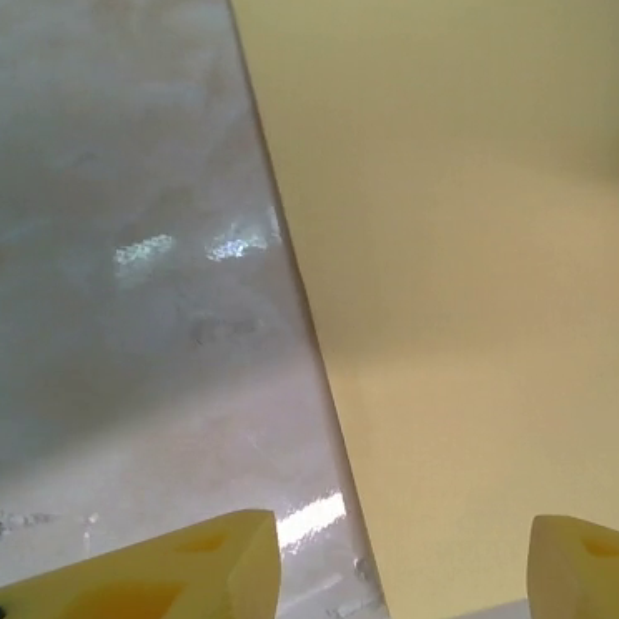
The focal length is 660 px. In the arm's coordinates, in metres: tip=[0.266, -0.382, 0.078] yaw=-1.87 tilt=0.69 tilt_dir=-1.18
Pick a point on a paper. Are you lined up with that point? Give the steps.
Paper: pixel (475, 67)
Where the gripper would land if lowered straight down: (255, 448)
Gap right in the image ≈ 0.056 m
Gap up in the image ≈ 0.093 m
Image right, in the arm's axes = (cos(yaw), sin(yaw)) = (cos(-1.87), sin(-1.87)) = (-0.295, -0.956)
Image up, in the arm's axes = (-sin(yaw), cos(yaw)) = (0.956, -0.295)
Move = gap right · image right + gap up · image up = 0.056 · (-0.295, -0.956) + 0.093 · (0.956, -0.295) = (0.072, -0.081) m
Goal = tip + move = (0.266, -0.382) + (0.072, -0.081) = (0.338, -0.463) m
Distance to move = √(0.072² + (-0.081)²) = 0.108 m
Lined up (within 0.02 m)? 0.108 ≥ 0.02, so no
